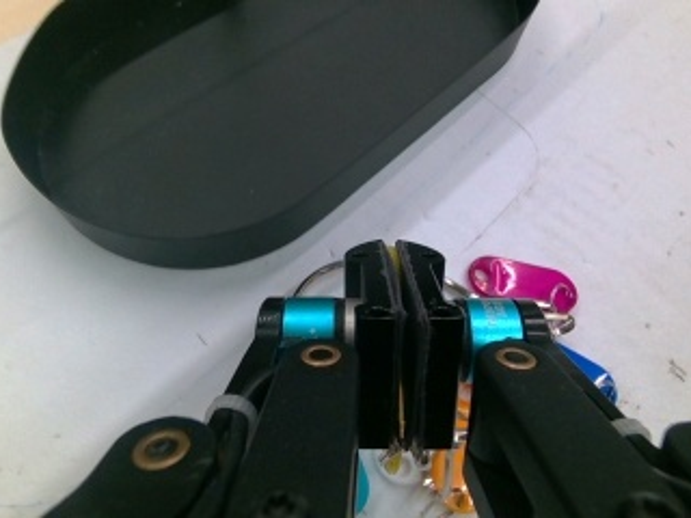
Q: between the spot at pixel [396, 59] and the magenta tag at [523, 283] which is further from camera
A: The spot at pixel [396, 59].
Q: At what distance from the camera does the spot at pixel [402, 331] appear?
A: About 8.5 centimetres.
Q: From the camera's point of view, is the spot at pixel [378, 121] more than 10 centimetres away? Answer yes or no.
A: Yes.
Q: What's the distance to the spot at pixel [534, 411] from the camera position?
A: About 6.1 centimetres.
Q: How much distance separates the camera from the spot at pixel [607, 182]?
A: About 23.9 centimetres.
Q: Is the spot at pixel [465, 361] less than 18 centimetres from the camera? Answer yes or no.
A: Yes.
